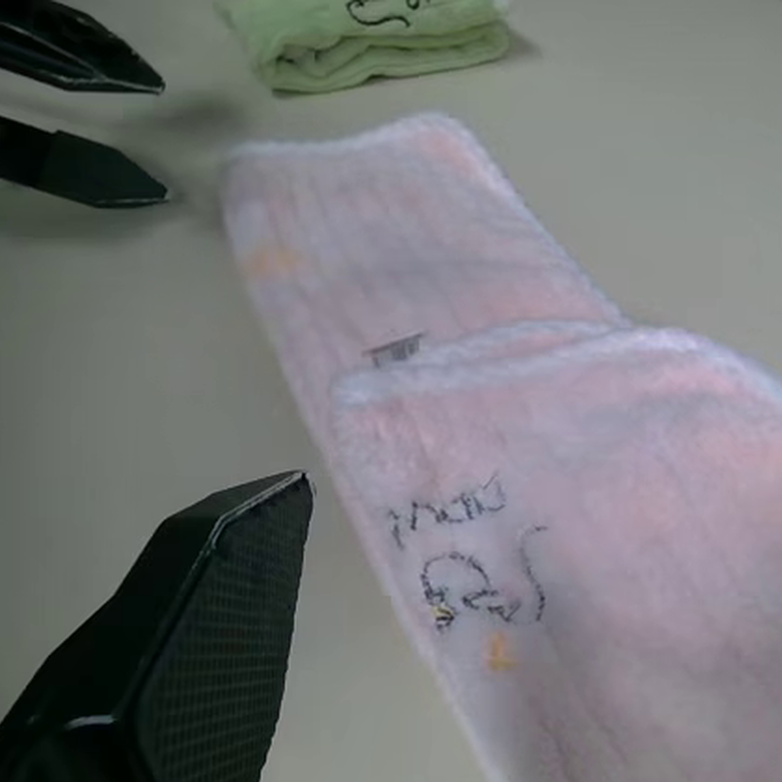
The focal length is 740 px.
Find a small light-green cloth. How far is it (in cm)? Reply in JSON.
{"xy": [306, 45], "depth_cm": 38.6}
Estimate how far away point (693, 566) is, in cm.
21.9
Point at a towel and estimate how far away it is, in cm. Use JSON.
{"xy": [587, 503], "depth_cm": 23.1}
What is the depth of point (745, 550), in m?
0.22
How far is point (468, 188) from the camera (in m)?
0.35
